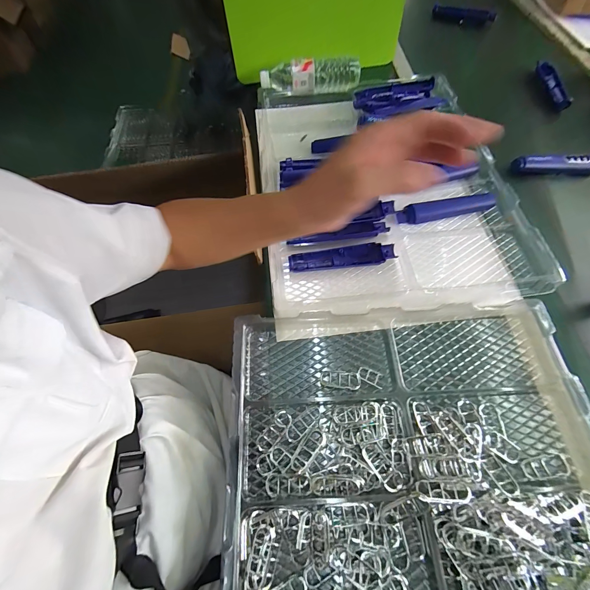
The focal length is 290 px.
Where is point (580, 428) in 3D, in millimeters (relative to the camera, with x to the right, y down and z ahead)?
(348, 163, 354)

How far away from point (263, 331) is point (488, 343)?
31.4 centimetres

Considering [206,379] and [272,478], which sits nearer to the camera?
[272,478]

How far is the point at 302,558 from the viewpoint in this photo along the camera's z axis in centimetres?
30.7

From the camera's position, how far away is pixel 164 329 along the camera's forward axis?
25.76 inches

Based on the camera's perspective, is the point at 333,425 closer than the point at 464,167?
Yes

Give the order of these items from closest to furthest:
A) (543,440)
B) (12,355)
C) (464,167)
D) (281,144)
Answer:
(12,355)
(543,440)
(464,167)
(281,144)

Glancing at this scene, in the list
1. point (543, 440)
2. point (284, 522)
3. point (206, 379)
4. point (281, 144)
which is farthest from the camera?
point (281, 144)

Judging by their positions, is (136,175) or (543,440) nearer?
(543,440)

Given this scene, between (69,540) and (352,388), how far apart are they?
310 mm

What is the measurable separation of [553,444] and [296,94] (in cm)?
78.5

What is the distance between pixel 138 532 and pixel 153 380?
18.0 cm

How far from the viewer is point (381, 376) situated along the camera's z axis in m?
0.39

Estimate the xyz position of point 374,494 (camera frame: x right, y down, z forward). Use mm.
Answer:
(86, 218, 316)

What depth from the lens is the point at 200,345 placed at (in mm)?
666

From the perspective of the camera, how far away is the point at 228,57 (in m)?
1.15

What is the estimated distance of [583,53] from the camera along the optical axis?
745 mm

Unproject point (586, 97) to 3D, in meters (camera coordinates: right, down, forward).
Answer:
(0.722, -0.489, 0.717)

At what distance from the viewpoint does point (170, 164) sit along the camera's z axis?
564mm

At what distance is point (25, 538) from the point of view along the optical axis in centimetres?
22.8

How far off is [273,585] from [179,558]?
10.2cm

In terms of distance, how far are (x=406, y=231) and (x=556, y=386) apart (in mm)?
292

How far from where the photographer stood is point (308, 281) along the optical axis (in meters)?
0.46
